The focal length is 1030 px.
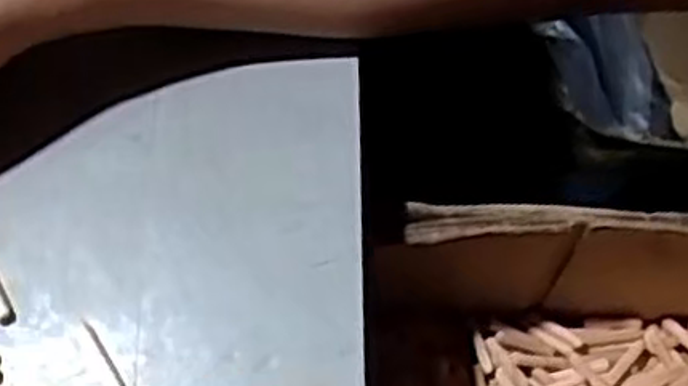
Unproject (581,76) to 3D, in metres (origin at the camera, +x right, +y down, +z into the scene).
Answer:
(0.185, -0.091, 0.801)

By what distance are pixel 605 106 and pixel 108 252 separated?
0.531 m

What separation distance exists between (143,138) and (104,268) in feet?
0.172

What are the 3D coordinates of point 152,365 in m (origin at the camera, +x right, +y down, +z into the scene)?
(-0.065, 0.059, 0.352)

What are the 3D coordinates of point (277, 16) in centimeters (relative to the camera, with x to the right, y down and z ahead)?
(-2.4, -6.5, 38.1)

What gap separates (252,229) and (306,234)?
0.066 feet

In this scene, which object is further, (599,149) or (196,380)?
(599,149)

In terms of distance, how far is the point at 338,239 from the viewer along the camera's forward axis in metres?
0.367

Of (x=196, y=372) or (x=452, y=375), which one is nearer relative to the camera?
(x=196, y=372)

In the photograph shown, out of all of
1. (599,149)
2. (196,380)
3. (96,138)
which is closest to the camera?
(196,380)

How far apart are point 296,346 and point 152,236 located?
66 mm

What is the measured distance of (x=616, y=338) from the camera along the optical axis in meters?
0.489

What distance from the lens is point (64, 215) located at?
1.224 ft

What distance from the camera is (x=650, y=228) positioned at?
42.1cm

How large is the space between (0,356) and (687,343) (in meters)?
0.316

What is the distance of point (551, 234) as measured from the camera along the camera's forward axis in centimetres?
42.1

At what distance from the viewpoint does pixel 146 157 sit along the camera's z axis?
15.10 inches

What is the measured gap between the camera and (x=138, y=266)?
0.366 metres

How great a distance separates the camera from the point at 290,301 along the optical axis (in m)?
0.361

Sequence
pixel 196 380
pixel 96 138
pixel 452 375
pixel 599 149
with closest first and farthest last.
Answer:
pixel 196 380
pixel 96 138
pixel 452 375
pixel 599 149

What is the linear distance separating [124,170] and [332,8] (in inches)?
3.82

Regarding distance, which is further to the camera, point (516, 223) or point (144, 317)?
point (516, 223)

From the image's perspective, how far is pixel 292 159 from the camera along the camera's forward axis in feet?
1.255
